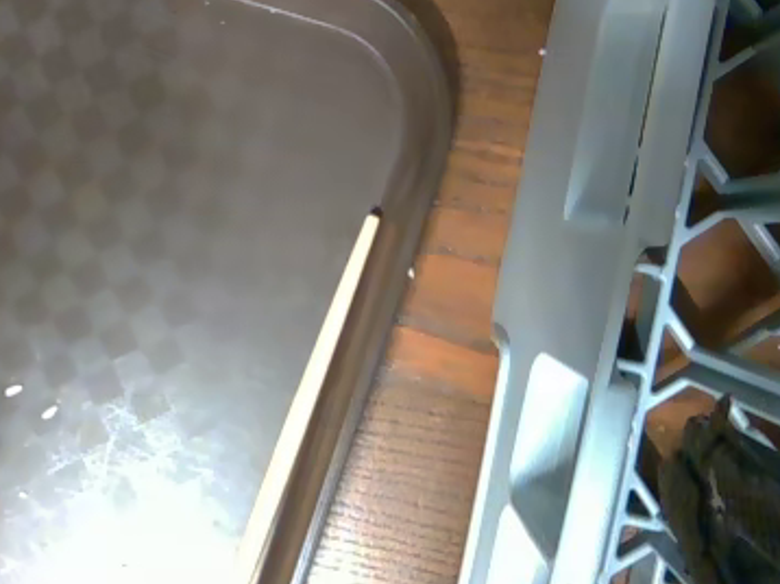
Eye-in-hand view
Q: How far forward of the tool tip is the brown serving tray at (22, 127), along the tool axis?
A: Looks like 0.174 metres.
Q: how much do we shift the wrist sideways to center the fingers on the brown serving tray
A: 0.105 metres left or so.
